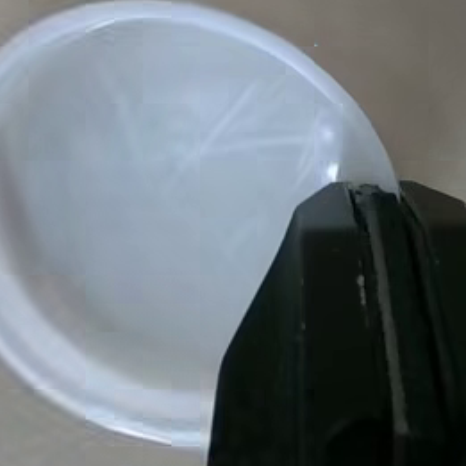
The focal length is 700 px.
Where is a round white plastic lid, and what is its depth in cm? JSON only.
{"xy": [133, 150], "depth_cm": 10.6}
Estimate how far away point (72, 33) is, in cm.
9.7
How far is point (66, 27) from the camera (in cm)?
9.8
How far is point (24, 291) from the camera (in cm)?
10.3
